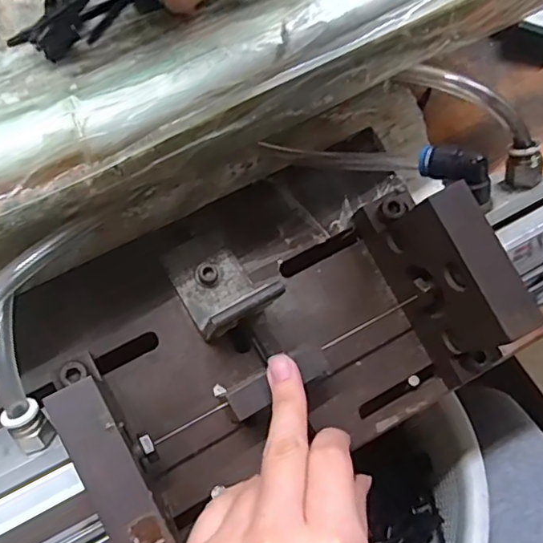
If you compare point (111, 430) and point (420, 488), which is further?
point (420, 488)

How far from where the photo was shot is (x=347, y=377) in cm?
29.3

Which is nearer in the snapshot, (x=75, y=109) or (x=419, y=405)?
(x=75, y=109)

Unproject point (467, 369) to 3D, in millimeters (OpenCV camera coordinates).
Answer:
(97, 50, 286)

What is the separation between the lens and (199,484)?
26.6 centimetres

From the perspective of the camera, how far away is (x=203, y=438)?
272 millimetres

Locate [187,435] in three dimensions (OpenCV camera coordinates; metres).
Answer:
(-0.042, 0.081, 0.269)

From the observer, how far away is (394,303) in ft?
1.011

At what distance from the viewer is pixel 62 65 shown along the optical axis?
0.239m

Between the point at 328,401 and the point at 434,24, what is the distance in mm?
181

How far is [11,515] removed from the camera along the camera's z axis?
7.44 inches

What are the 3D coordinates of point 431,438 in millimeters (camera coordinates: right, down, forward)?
(149, 159, 529)

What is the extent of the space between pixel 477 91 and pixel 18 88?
0.645ft

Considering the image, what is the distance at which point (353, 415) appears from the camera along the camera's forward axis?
28.9cm

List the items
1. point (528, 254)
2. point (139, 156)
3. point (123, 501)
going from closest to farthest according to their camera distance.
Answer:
1. point (123, 501)
2. point (139, 156)
3. point (528, 254)

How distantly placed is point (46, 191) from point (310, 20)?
0.125 m

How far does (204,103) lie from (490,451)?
429mm

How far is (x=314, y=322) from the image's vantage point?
0.296 m

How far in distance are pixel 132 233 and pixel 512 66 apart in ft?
1.055

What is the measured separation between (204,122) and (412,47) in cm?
10.4

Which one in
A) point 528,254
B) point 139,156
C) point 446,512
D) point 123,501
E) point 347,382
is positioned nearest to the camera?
point 123,501

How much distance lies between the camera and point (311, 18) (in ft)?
0.788

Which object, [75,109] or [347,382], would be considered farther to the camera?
[347,382]
